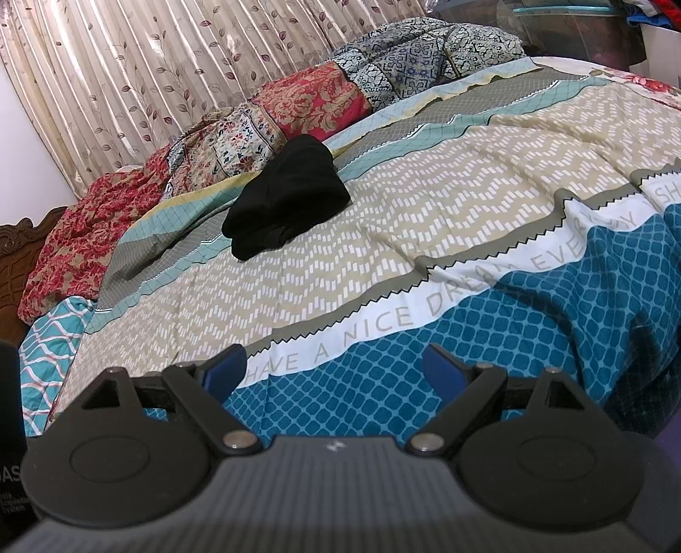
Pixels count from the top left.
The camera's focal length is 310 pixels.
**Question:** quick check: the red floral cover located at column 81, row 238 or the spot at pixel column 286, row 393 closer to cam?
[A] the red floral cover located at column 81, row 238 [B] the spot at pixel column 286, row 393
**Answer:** [B] the spot at pixel column 286, row 393

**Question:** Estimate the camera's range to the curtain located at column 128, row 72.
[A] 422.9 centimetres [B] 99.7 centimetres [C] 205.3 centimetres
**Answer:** [B] 99.7 centimetres

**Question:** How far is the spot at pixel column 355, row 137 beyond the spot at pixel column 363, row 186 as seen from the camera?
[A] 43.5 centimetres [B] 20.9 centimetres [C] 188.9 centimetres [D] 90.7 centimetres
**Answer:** [B] 20.9 centimetres

